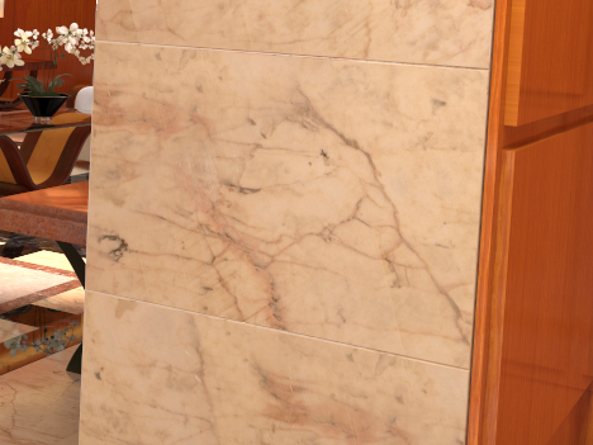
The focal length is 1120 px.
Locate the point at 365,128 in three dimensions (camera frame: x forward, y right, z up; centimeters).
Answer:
(233, 14, 19)

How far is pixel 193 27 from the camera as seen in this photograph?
8.10ft

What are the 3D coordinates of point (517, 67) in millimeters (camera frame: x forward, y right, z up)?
(2225, 433, 304)

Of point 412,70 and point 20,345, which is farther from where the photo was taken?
point 20,345

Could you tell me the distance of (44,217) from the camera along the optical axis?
3.63 meters

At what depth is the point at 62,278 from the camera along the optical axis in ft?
16.8

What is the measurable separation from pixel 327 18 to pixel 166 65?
16.2 inches

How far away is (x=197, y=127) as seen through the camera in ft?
8.21

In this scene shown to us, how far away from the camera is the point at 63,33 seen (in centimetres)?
692

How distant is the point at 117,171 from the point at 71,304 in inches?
87.7

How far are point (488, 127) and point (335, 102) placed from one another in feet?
1.06

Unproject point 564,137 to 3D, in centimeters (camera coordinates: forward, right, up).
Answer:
(265, 62, 20)

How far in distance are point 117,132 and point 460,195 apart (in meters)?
0.83

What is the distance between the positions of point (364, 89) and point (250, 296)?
0.53m

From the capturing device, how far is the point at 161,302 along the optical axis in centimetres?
261

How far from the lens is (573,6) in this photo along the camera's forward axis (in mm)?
2587

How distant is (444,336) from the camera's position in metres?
2.33

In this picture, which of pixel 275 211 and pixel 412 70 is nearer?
pixel 412 70

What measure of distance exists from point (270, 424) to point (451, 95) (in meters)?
0.83

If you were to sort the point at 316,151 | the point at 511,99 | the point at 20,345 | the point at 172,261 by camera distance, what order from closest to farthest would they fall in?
the point at 511,99 < the point at 316,151 < the point at 172,261 < the point at 20,345

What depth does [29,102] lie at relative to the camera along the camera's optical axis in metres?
6.81

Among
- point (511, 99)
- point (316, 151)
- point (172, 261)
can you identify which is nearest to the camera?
point (511, 99)

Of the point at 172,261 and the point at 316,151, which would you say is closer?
the point at 316,151
